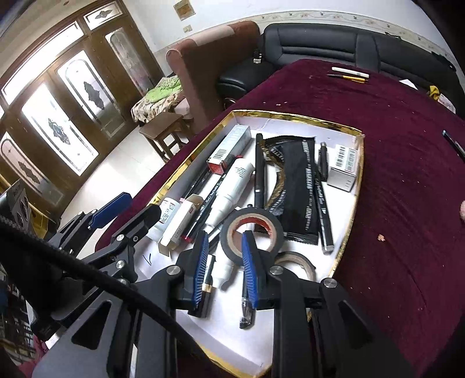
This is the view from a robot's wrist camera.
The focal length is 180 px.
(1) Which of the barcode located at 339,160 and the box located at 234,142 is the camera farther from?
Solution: the box
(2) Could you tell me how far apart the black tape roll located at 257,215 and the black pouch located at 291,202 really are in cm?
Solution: 3.8 centimeters
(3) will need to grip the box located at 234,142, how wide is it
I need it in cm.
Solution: 3.3 centimeters
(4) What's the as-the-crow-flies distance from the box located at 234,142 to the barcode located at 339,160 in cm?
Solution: 15.3 centimeters
